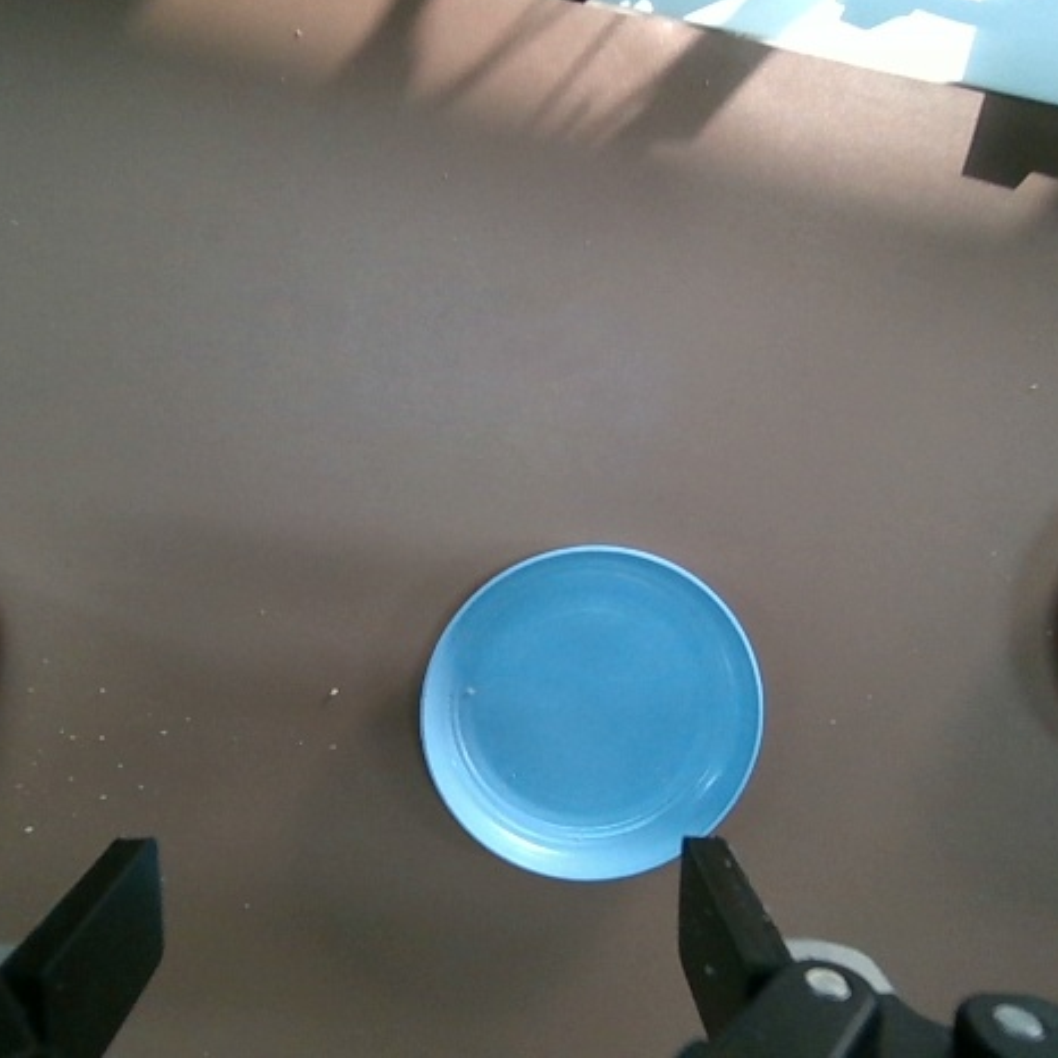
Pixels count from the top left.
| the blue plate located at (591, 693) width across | 0.198m |
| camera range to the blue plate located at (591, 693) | 0.527m |
